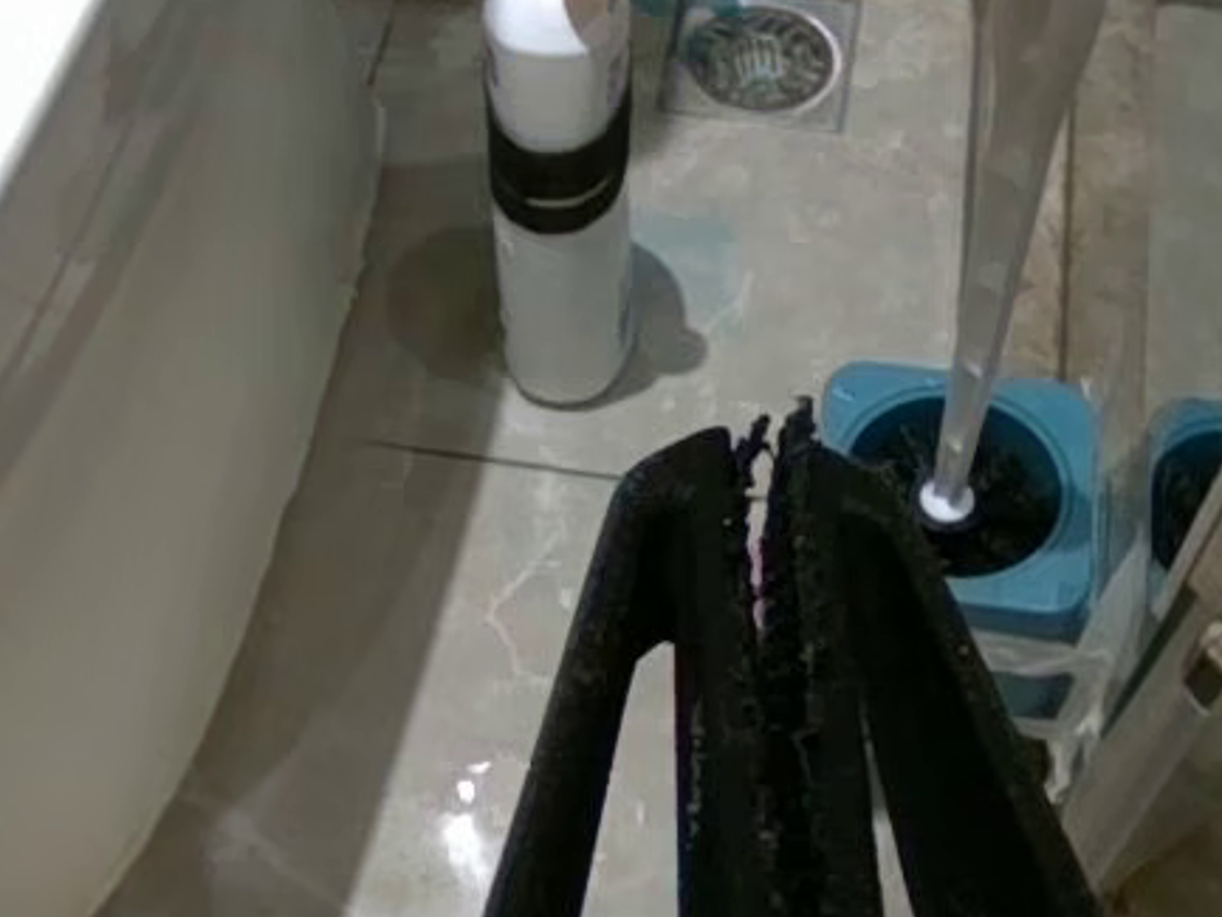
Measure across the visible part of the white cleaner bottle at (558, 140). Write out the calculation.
True size: about 5.7 cm
Endpoints: (490, 141), (628, 140)
Size in pixels = sqrt((628 - 490)^2 + (141 - 140)^2) = 138 px
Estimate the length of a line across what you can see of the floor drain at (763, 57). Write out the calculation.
True size: about 8.7 cm
Endpoints: (681, 51), (838, 64)
Size in pixels = sqrt((838 - 681)^2 + (64 - 51)^2) = 158 px
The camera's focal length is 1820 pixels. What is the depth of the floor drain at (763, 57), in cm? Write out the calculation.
Distance from the camera = focal length * true size / size in pixels = 1820 * 8.7 / 158 = 100.2 cm
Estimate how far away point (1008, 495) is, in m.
0.644
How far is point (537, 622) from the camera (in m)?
0.827
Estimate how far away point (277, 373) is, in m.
0.827
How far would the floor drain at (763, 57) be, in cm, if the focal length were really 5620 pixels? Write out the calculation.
Distance from the camera = focal length * true size / size in pixels = 5620 * 8.7 / 158 = 309.5 cm
